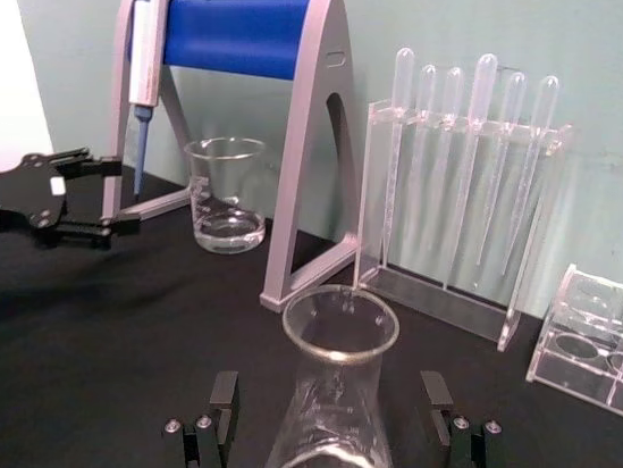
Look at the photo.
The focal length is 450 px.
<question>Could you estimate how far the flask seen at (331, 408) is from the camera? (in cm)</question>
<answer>17.8</answer>
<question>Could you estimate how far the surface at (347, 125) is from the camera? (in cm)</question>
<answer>42.9</answer>
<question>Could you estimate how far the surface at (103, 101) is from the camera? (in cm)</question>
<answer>78.9</answer>
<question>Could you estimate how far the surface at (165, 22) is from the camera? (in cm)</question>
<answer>46.2</answer>
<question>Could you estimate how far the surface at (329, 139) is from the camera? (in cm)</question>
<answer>50.5</answer>
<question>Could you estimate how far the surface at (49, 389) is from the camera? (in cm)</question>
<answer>32.3</answer>
